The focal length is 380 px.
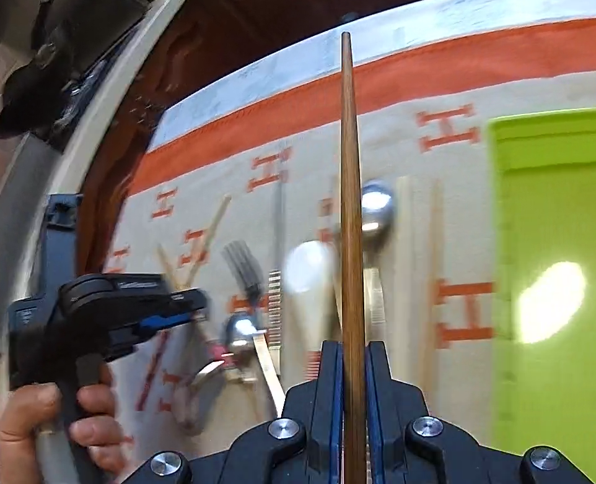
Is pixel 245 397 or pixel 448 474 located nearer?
pixel 448 474

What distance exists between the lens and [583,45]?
0.22 metres

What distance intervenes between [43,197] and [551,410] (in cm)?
71.7

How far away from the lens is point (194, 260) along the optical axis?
0.37m

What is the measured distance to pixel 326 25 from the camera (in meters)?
0.89

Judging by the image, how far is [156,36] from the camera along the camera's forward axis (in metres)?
0.72

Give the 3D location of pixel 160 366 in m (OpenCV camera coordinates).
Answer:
(-0.138, 0.119, 0.342)

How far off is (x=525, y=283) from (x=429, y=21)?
306 millimetres

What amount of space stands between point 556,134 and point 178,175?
16.52 inches

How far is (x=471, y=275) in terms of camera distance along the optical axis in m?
0.21

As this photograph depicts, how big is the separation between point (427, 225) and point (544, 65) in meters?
0.18

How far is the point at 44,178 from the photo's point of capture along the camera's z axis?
550 mm

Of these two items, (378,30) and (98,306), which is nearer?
(98,306)

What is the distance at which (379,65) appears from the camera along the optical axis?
345mm

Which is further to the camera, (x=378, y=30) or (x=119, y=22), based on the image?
(x=119, y=22)

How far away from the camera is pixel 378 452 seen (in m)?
0.07

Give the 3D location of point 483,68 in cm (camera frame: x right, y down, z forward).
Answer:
(15.3, -15.2, 27.3)
